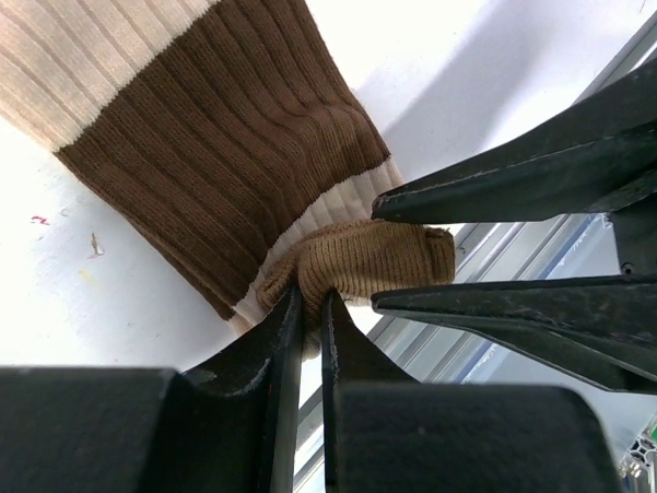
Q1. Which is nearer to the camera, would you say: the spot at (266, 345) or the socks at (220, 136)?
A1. spot at (266, 345)

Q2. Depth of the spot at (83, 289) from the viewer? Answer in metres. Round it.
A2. 0.12

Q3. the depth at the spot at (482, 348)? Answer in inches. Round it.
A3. 10

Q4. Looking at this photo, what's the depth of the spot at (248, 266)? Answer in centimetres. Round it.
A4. 14

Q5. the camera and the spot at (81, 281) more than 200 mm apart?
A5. no

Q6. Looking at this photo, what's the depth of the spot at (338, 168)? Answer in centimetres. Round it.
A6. 14

